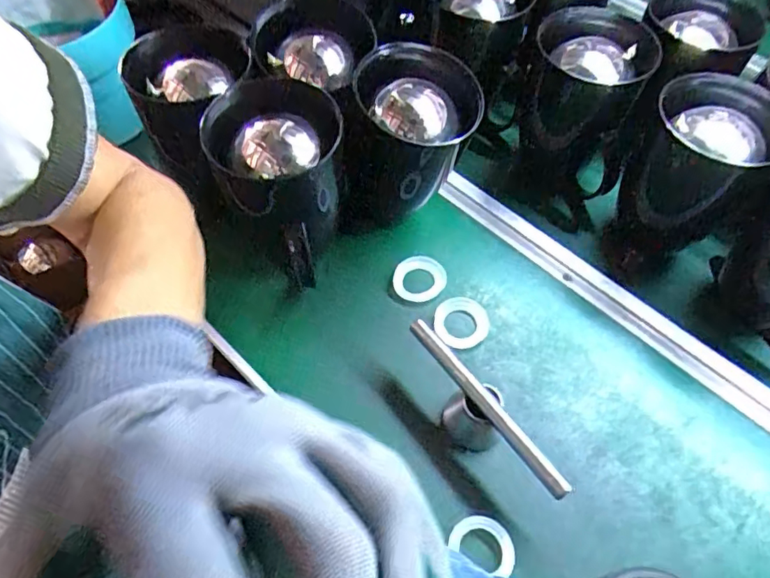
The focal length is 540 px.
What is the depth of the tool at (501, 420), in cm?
51.5
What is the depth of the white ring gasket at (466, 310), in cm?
59.5
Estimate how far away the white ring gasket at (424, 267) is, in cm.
62.0
